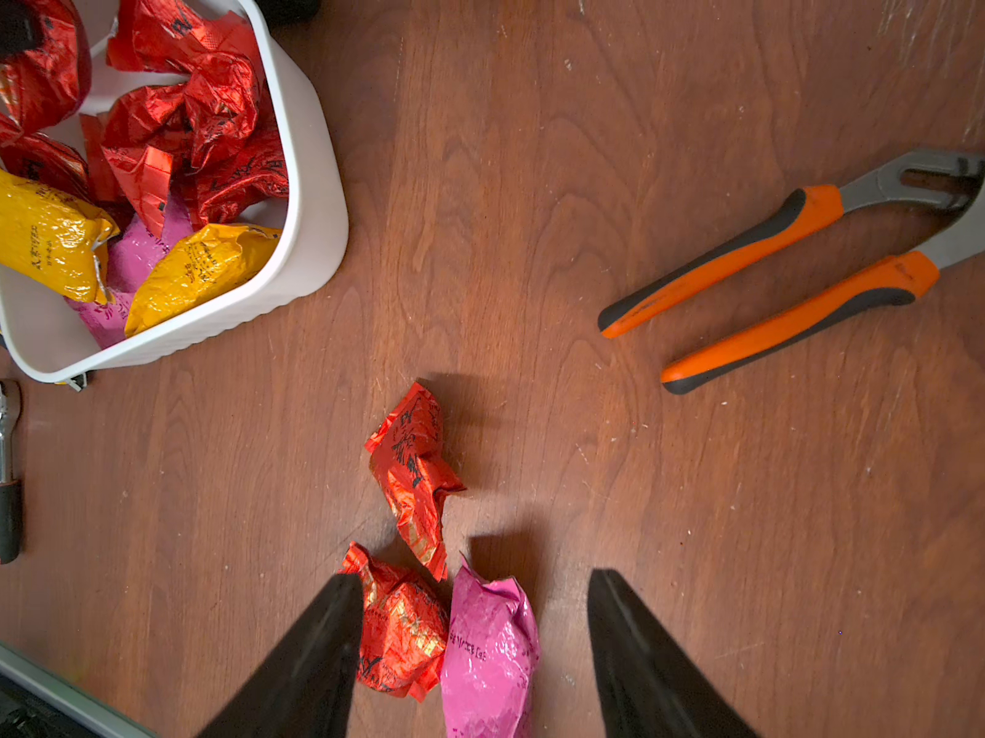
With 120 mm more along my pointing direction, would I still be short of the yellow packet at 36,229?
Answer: Yes
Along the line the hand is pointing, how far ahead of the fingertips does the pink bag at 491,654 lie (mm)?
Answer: 55 mm
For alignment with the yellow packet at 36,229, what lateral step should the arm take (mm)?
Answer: 260 mm to the left
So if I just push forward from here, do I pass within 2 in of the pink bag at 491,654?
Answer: No
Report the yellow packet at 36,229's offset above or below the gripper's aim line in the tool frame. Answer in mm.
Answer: 46 mm up
